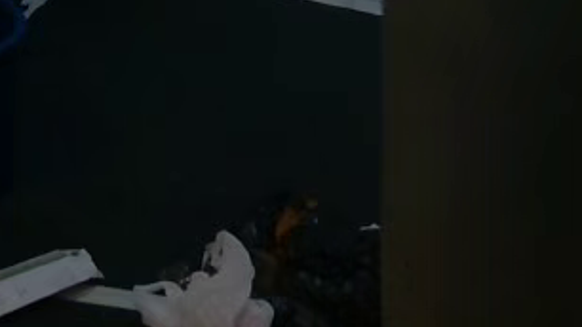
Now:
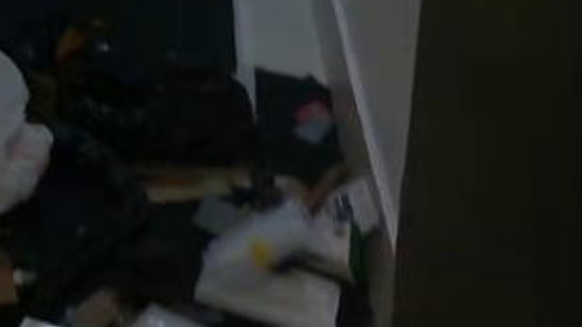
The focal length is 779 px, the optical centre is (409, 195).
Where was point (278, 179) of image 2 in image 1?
out of view
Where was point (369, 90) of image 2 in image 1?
hidden
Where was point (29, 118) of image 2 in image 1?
[253, 294]
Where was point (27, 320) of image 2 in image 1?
out of view
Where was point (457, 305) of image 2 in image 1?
on the gripper
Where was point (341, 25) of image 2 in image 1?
hidden
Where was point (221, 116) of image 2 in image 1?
hidden
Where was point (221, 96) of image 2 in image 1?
hidden
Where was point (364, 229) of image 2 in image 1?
out of view
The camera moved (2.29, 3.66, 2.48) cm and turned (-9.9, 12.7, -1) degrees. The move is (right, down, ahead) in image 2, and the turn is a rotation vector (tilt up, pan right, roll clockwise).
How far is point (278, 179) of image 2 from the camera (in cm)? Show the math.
Match in image 1: out of view, so can't triangulate
Depth by eye ≈ 90.7 cm
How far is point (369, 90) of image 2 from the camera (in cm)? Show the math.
Match in image 1: hidden, so can't triangulate
Depth by eye ≈ 99.9 cm
